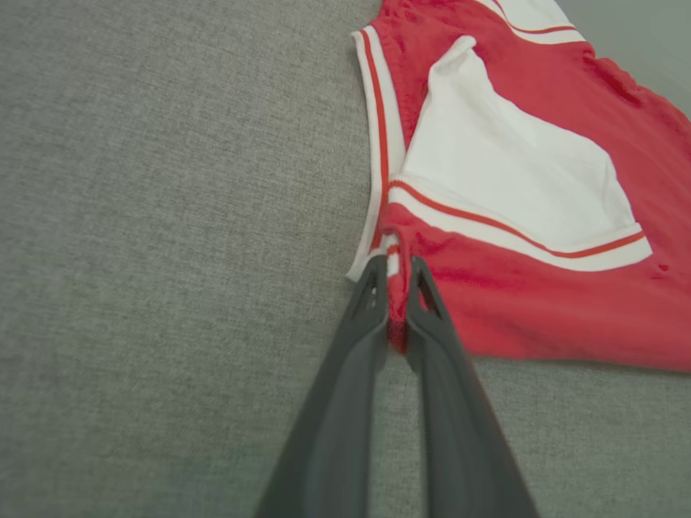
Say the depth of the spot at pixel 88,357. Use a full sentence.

The spot at pixel 88,357 lies at roughly 10.7 centimetres from the camera.

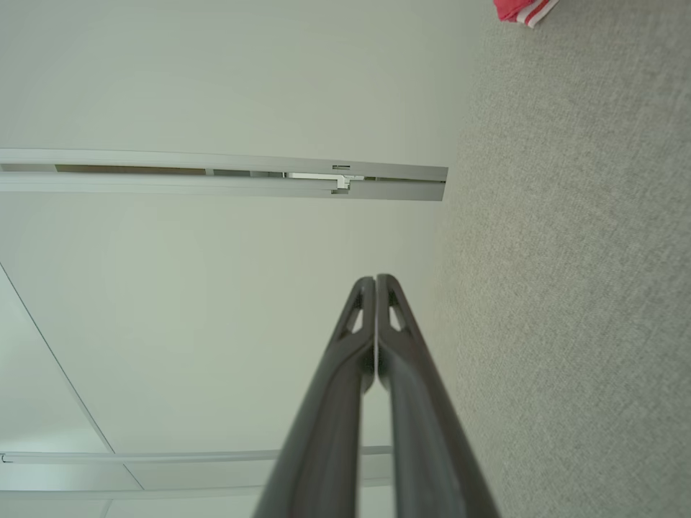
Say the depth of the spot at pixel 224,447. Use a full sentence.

The spot at pixel 224,447 lies at roughly 123.0 centimetres from the camera.

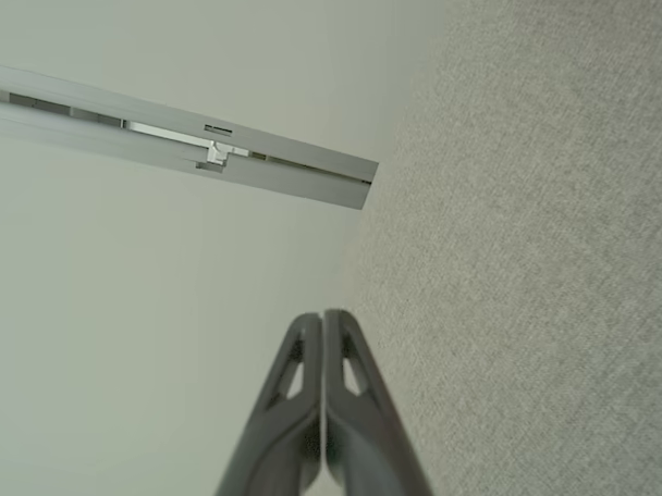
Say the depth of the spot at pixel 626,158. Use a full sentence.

The spot at pixel 626,158 lies at roughly 18.2 centimetres from the camera.

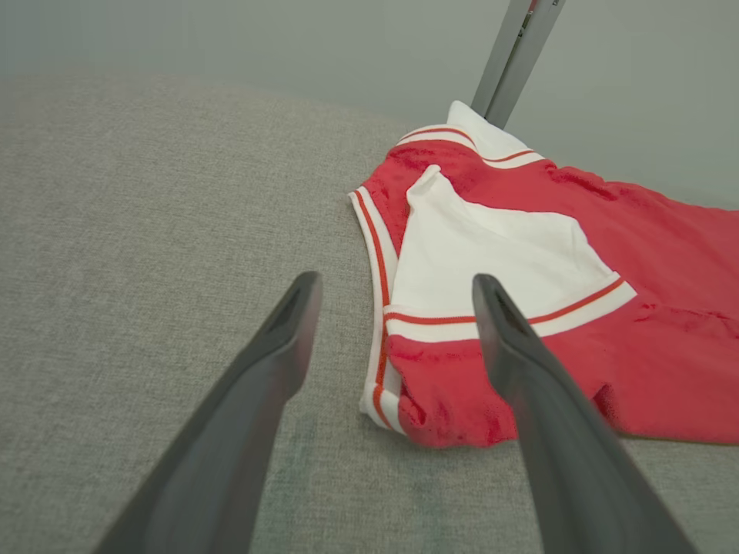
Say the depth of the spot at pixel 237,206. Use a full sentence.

The spot at pixel 237,206 lies at roughly 22.5 centimetres from the camera.

